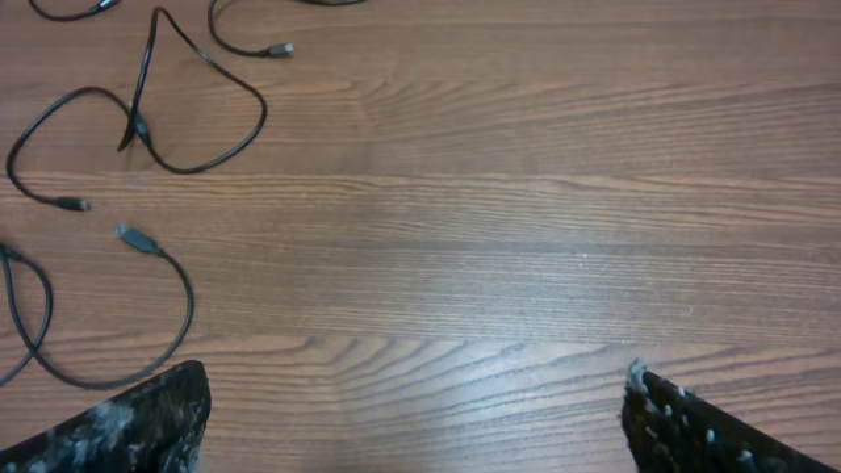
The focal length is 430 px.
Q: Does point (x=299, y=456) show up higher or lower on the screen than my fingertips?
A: Lower.
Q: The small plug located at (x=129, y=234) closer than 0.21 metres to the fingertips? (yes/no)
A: No.
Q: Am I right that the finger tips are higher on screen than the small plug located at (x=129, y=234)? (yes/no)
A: No.
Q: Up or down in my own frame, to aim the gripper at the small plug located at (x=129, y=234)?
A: Down.
